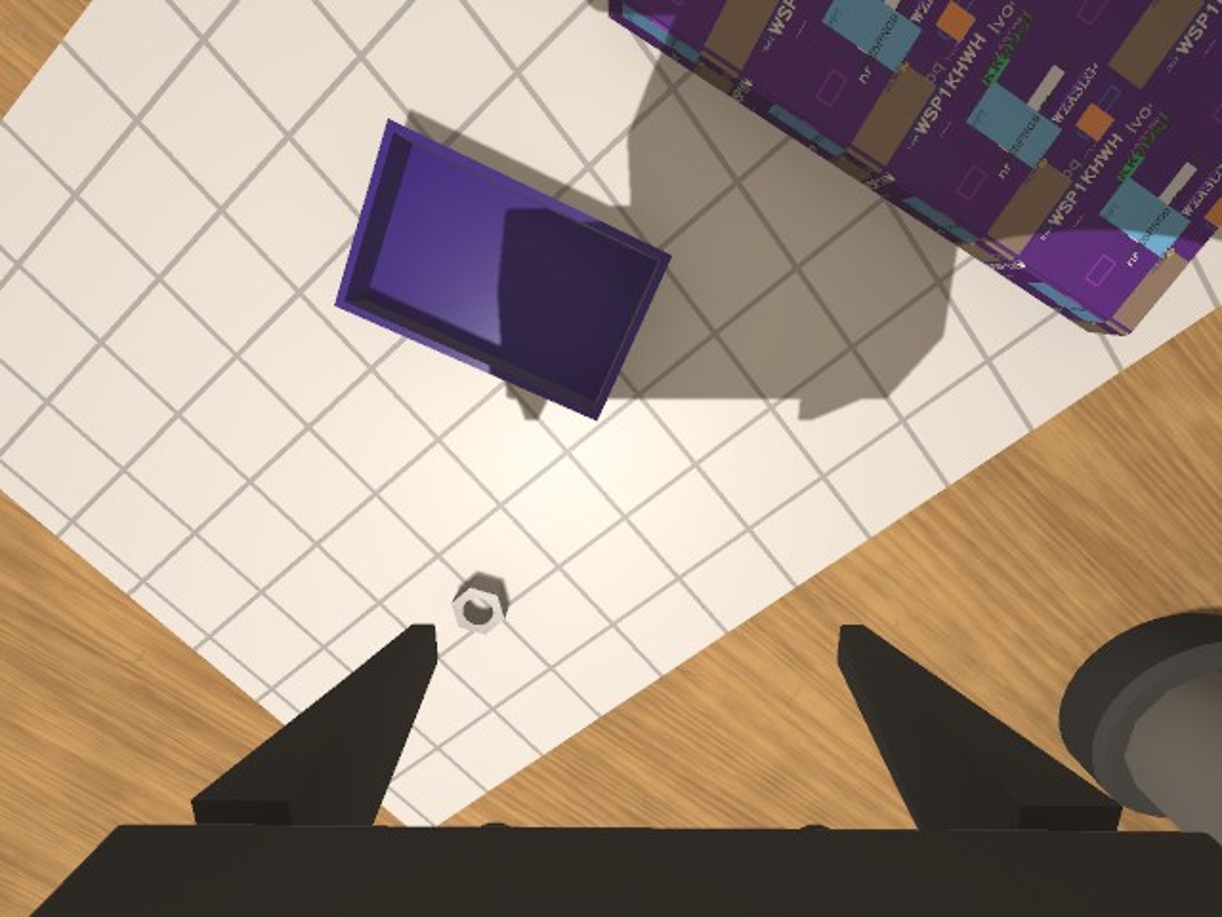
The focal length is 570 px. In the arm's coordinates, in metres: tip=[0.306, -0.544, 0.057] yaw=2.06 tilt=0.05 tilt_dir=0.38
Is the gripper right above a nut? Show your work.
Nut: pixel (478, 616)
Where the gripper would land: (629, 475)
Offset right in the picture ≈ -0.063 m
Offset up in the picture ≈ -0.061 m
Picture right, in the arm's axes = (cos(yaw), sin(yaw)) = (cos(2.06), sin(2.06)) = (-0.470, 0.883)
Picture up, in the arm's axes = (-sin(yaw), cos(yaw)) = (-0.883, -0.470)
Move = offset right × picture right + offset up × picture up = -0.063 × (-0.470, 0.883) + (-0.061) × (-0.883, -0.470) = (0.083, -0.027) m
Goal = tip + move = (0.306, -0.544) + (0.083, -0.027) = (0.389, -0.571) m
Length of the move = √(0.083² + (-0.027)²) = 0.087 m
Lined up (within 0.02 m)? 0.087 ≥ 0.02, so no
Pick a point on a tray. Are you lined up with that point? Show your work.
Tray: pixel (497, 274)
Where the gripper would land: (629, 475)
Offset right in the picture ≈ -0.046 m
Offset up in the picture ≈ 0.075 m
Picture right, in the arm's axes = (cos(yaw), sin(yaw)) = (cos(2.06), sin(2.06)) = (-0.470, 0.883)
Picture up, in the arm's axes = (-sin(yaw), cos(yaw)) = (-0.883, -0.470)
Move = offset right × picture right + offset up × picture up = -0.046 × (-0.470, 0.883) + 0.075 × (-0.883, -0.470) = (-0.045, -0.076) m
Goal = tip + move = (0.306, -0.544) + (-0.045, -0.076) = (0.261, -0.620) m
Length of the move = √((-0.045)² + (-0.076)²) = 0.088 m
Lined up (within 0.02 m)? 0.088 ≥ 0.02, so no
